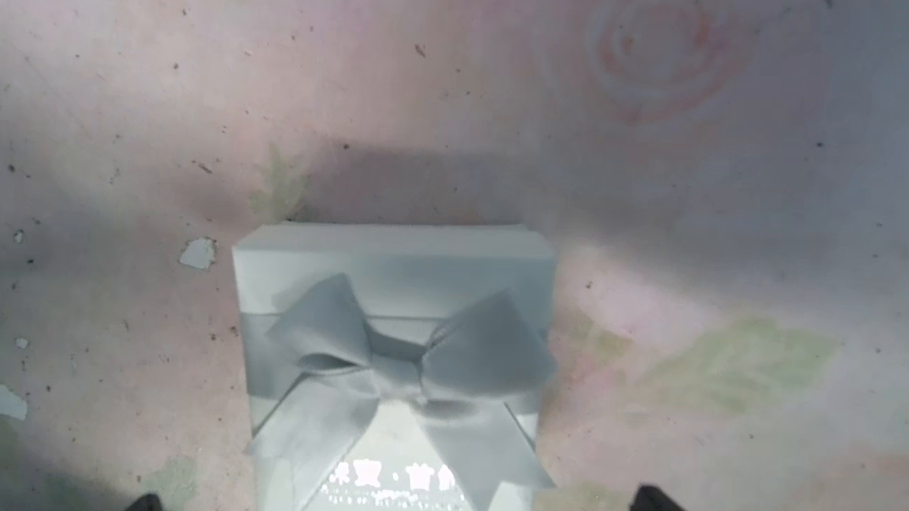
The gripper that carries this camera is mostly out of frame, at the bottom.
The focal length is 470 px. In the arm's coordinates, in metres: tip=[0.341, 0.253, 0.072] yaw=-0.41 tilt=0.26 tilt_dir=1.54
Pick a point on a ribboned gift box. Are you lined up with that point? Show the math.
Ribboned gift box: at (346, 291)
Spot straight below the gripper: (399, 434)
Gap right in the image ≈ -0.013 m
Gap up in the image ≈ 0.036 m
Image right, in the arm's axes = (cos(yaw), sin(yaw)) = (cos(-0.41), sin(-0.41)) = (0.917, -0.399)
Image up, in the arm's axes = (-sin(yaw), cos(yaw)) = (0.399, 0.917)
Move = gap right × image right + gap up × image up = -0.013 × (0.917, -0.399) + 0.036 × (0.399, 0.917) = (0.002, 0.038) m
Goal = tip + move = (0.341, 0.253) + (0.002, 0.038) = (0.343, 0.291) m
Length of the move = √(0.002² + 0.038²) = 0.038 m
Lined up (within 0.02 m)? 0.038 ≥ 0.02, so no
